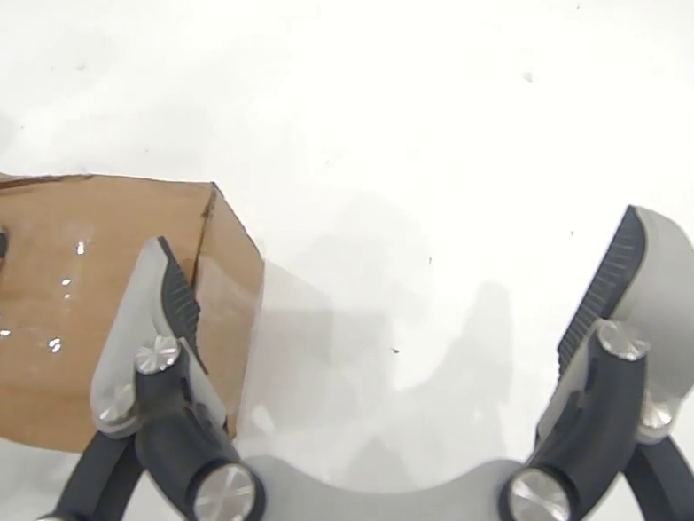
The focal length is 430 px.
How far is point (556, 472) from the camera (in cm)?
6.3
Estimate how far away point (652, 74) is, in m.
0.275
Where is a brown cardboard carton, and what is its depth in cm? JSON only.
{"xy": [3, 354], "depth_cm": 11.3}
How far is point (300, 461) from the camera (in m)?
0.174
